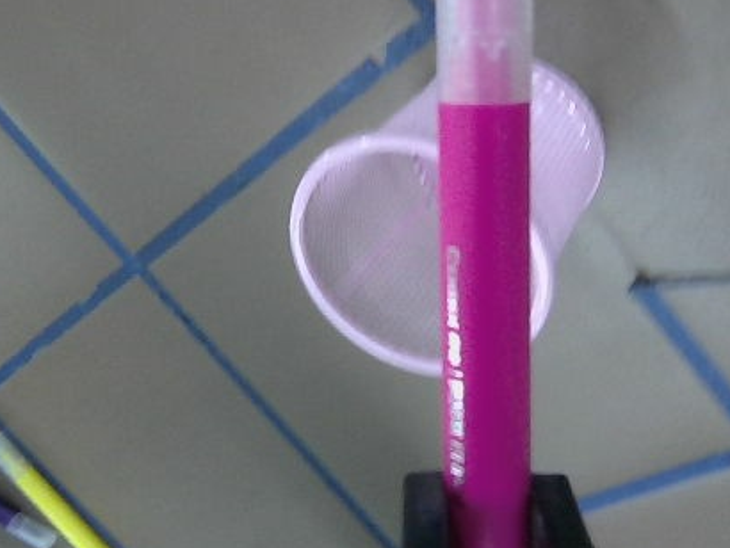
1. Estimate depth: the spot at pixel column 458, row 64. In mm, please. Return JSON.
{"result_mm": 126}
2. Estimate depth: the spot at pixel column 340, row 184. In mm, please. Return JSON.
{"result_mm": 286}
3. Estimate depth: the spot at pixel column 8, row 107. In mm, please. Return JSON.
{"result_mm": 455}
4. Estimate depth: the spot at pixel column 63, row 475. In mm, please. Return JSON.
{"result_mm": 636}
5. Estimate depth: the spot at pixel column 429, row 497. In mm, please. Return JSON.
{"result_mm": 145}
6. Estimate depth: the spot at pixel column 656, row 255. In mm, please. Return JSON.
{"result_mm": 334}
